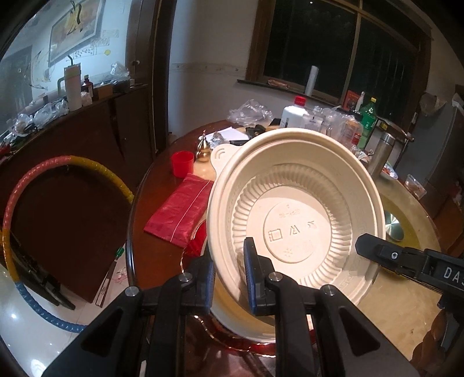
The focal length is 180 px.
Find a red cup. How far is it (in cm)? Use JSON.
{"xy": [182, 164], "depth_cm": 38.5}
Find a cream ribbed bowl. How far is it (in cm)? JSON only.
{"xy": [295, 209], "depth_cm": 15.0}
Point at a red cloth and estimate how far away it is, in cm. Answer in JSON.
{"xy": [179, 211], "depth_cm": 30.7}
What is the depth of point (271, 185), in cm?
14.9
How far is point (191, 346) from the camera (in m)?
0.163
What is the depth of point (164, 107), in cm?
140.2
